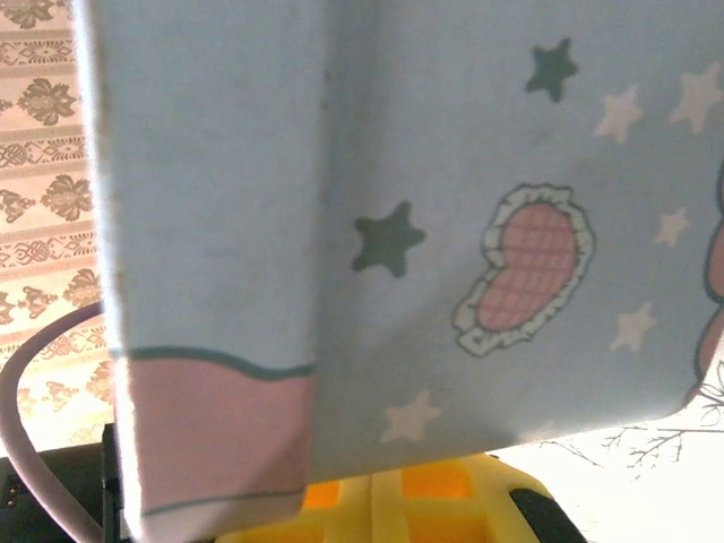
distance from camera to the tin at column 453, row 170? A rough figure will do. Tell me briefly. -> 45mm.
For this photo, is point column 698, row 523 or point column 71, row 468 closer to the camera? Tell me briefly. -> That's point column 698, row 523.
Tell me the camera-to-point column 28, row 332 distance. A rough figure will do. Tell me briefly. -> The depth is 634mm.
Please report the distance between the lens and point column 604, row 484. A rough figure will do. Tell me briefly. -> 119mm, roughly.
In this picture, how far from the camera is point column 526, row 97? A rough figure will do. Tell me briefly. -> Looks like 44mm.
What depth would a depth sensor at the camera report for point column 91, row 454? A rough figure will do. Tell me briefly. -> Estimated at 206mm.
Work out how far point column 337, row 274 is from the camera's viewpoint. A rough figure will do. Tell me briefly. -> 46mm or so.
